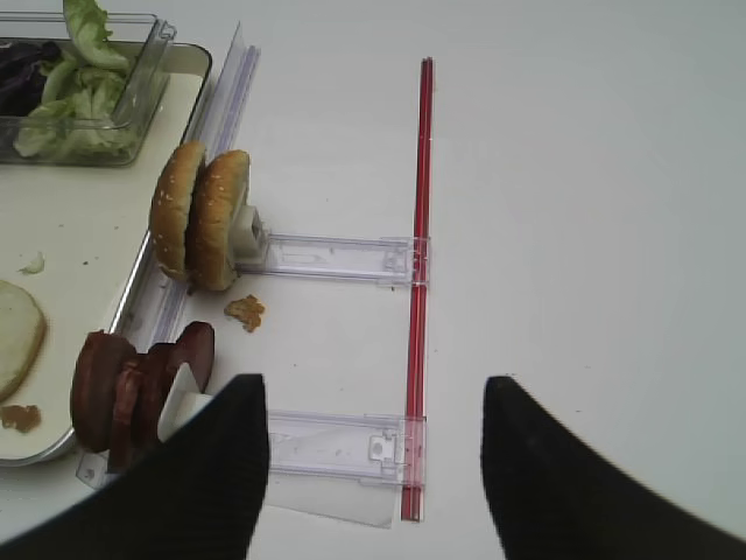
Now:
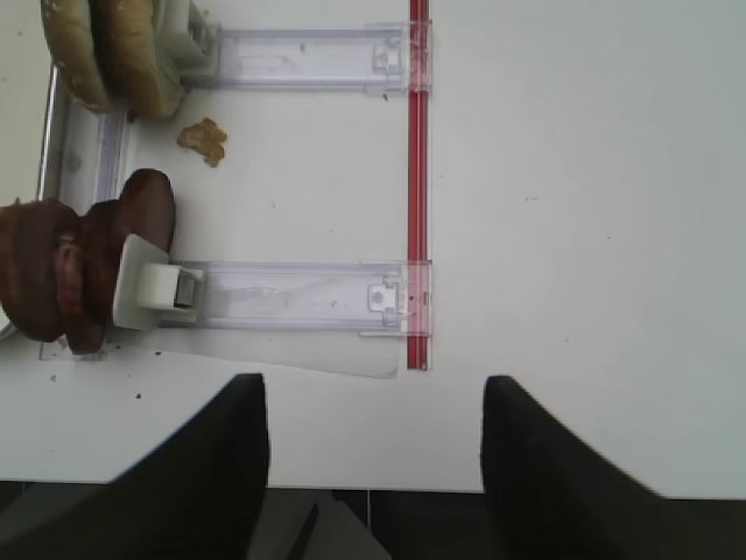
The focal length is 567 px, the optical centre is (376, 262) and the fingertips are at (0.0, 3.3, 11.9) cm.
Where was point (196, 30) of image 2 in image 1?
[255, 231]
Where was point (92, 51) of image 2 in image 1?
[185, 229]
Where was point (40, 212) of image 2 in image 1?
[115, 342]
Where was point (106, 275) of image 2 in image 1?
[155, 398]
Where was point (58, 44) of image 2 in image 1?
[162, 222]
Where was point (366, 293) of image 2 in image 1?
[368, 444]
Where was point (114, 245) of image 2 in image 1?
[169, 372]
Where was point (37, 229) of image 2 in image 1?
[110, 354]
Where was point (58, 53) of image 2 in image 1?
[159, 228]
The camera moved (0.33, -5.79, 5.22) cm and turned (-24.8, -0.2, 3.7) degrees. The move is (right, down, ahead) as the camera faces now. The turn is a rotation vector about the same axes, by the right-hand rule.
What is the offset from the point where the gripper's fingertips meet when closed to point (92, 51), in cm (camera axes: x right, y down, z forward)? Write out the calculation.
In image 1: (185, 229)
Lens distortion: small
With the camera's turn undone = (185, 229) rotated by (24.8, 0.2, -3.7) degrees = (153, -26)
Disparity in y = -26 - 51 = -77 px
Pixels from centre = -26 - 262 = -288 px
Depth = (focal length · move down - pixels from centre · move ahead) / disparity = (567 · (-5.79) - (-288) · 5.22) / (-77) = (-3282.93 - (-1503.36)) / (-77) = -1779.57 / (-77) = 23.1 cm
Right of the camera ≈ -11.4 cm
Down from the camera ≈ -8.5 cm
Offset = (right, down, depth) - fingertips = (-11.4, -8.5, 23.1) - (0.0, 3.3, 11.9) = (-11.4, -11.8, 11.2) cm
Between the fingers? no
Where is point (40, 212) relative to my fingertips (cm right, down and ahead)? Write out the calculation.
In image 1: (115, 342)
Lens distortion: small
With the camera's turn undone = (115, 342) rotated by (24.8, 0.2, -3.7) degrees = (108, 109)
Disparity in y = 109 - 212 = -103 px
Pixels from centre = 109 - 262 = -153 px
Depth = (focal length · move down - pixels from centre · move ahead) / disparity = (567 · (-5.79) - (-153) · 5.22) / (-103) = (-3282.93 - (-798.66)) / (-103) = -2484.27 / (-103) = 24.1 cm
Right of the camera ≈ -14.1 cm
Down from the camera ≈ -2.1 cm
Offset = (right, down, depth) - fingertips = (-14.1, -2.1, 24.1) - (0.0, 3.3, 11.9) = (-14.1, -5.4, 12.2) cm
Between the fingers? no
